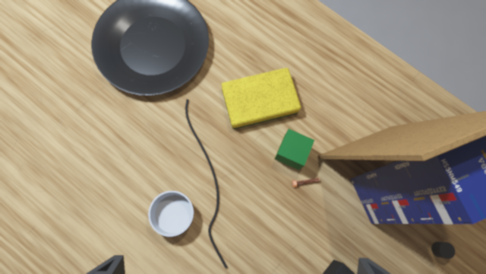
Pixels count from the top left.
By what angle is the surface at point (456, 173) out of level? Roughly 0°
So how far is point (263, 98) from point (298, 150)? Roughly 0.095 metres
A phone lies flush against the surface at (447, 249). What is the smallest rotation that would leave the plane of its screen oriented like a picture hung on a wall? Roughly 90°
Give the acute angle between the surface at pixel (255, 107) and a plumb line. Roughly 90°
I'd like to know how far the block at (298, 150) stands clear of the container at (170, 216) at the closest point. Roughly 0.136 metres
